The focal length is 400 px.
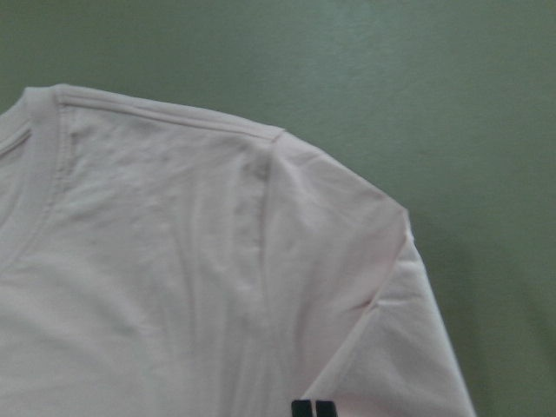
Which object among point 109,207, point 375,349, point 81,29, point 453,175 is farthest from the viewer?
point 81,29

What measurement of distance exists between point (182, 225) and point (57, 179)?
8.0cm

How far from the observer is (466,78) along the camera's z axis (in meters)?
0.207

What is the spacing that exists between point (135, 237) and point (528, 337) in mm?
198

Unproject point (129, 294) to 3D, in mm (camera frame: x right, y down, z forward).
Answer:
(-78, 45, 210)

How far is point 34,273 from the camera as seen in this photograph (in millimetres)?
220

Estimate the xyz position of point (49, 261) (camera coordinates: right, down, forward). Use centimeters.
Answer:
(-12.6, 3.0, 21.9)

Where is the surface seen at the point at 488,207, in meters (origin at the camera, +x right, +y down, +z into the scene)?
(0.102, 0.000, 0.195)

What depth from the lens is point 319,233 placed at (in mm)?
197

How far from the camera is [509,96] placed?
20.2 cm

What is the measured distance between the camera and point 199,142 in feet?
0.720

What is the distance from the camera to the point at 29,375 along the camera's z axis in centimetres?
21.0

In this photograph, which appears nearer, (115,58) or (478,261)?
(478,261)

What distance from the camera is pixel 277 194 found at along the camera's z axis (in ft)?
0.677

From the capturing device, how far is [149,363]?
0.661ft

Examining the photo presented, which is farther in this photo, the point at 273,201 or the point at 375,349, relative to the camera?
the point at 273,201

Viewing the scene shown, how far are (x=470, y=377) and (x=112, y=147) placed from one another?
0.217m

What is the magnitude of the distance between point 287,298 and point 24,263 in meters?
0.148

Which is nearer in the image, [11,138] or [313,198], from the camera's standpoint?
[313,198]

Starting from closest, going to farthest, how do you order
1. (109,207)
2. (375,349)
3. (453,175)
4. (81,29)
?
(375,349) < (453,175) < (109,207) < (81,29)

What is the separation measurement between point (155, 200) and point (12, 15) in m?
0.162

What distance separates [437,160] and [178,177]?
0.135 metres

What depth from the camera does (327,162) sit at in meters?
0.206
